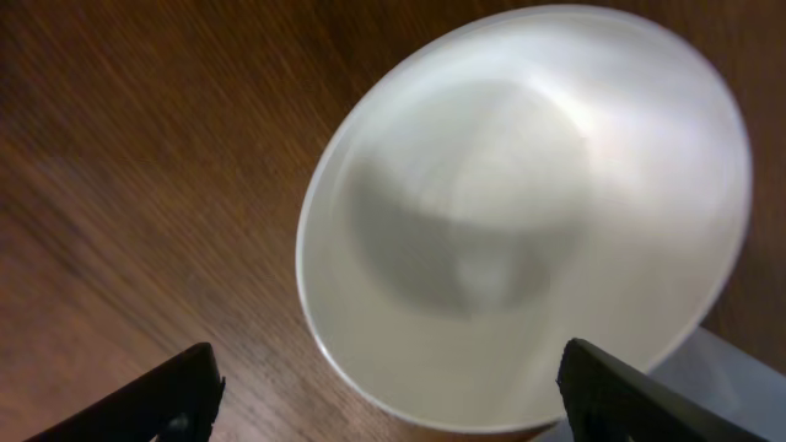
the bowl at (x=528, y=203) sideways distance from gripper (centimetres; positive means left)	-5
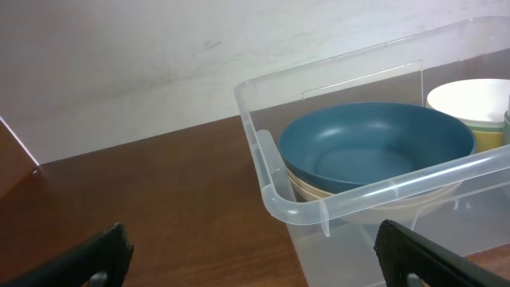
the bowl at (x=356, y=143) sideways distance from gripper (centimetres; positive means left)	-14
